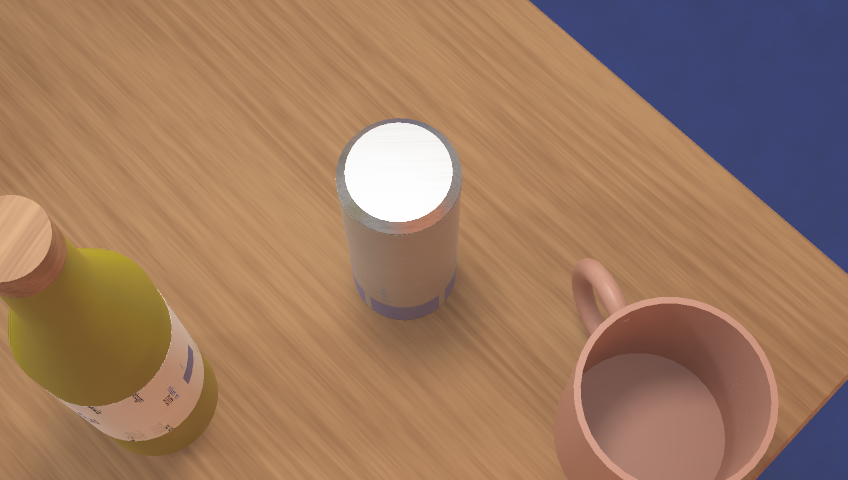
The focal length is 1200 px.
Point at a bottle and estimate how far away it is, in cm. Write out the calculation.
Position in the image: (100, 336)
Endpoints: (46, 388), (138, 265)
Apparent size = √((138 − 46)² + (388 − 265)²) = 154 px
Real size ≈ 5.9 cm
Distance = focal length × real size / apparent size = 1200 × 5.9 / 154 = 46.0 cm
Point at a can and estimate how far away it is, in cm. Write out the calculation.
Position in the image: (401, 215)
Endpoints: (342, 219), (458, 219)
Apparent size = 458 − 342 = 116 px
Real size ≈ 5.0 cm
Distance = focal length × real size / apparent size = 1200 × 5.0 / 116 = 51.7 cm
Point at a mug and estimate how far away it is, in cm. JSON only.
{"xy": [662, 390], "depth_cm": 59.8}
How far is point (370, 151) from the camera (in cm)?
50.1
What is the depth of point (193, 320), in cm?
61.6
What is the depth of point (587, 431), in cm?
50.5
